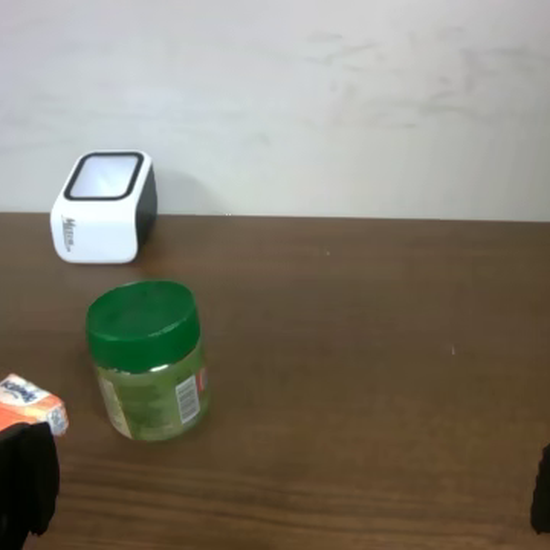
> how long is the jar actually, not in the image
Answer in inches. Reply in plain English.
It comes to about 3.9 inches.
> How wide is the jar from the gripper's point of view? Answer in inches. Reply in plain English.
Just about 2.3 inches.
